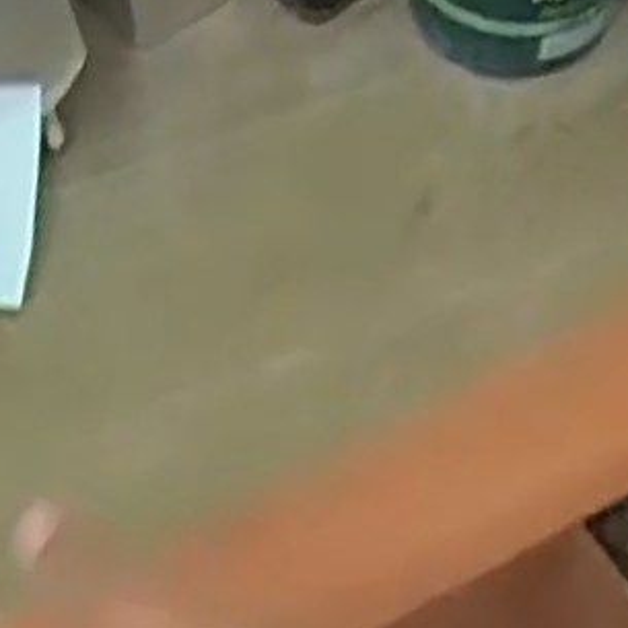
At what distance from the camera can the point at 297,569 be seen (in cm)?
54.7

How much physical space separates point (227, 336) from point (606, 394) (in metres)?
0.416

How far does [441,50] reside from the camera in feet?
3.573

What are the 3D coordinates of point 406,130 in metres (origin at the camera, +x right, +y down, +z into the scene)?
(0.070, -0.139, 1.056)

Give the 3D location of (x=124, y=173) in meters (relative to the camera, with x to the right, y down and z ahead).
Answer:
(-0.142, -0.105, 1.032)

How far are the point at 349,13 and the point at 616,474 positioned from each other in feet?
2.050

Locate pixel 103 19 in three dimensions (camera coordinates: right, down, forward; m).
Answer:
(-0.169, -0.237, 1.106)

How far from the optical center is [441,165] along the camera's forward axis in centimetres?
103.9

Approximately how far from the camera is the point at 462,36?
1.068 meters

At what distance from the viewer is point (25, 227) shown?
3.204 feet

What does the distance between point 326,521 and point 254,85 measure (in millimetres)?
589

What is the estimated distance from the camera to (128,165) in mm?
1037

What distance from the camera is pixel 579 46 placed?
1068 millimetres

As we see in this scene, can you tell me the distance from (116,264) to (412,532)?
1.548 feet

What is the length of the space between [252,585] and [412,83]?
24.27 inches

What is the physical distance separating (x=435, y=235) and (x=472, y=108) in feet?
0.422

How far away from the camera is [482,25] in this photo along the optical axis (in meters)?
1.052

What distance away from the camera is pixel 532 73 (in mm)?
1082
